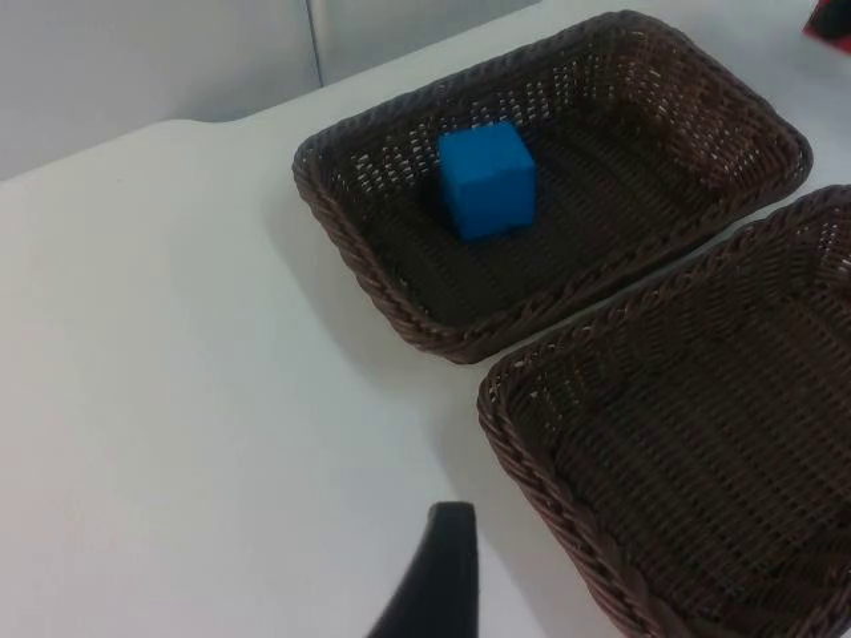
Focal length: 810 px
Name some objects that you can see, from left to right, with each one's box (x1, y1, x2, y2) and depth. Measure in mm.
brown wicker basket: [294, 12, 811, 363], 589 mm
blue cube: [437, 122, 536, 241], 506 mm
brown wicker basket: [479, 187, 851, 638], 462 mm

